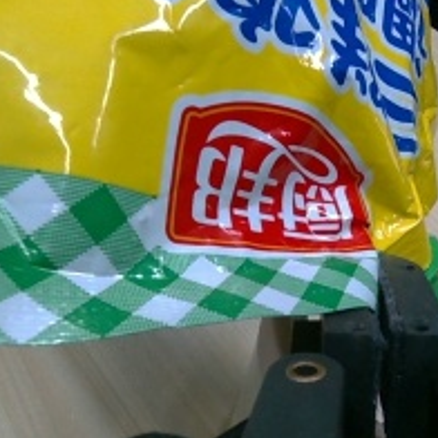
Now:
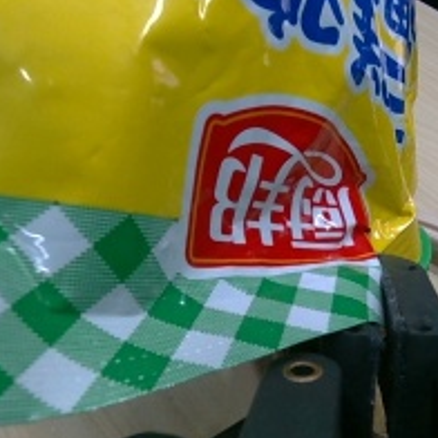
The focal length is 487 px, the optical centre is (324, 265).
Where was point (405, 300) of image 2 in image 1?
on the gripper
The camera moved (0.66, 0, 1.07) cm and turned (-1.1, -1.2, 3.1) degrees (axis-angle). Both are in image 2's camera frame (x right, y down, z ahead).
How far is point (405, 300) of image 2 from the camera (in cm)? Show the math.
Same point in image 1: it moves with the camera, so can't triangulate
Estimated depth ≈ 8.6 cm
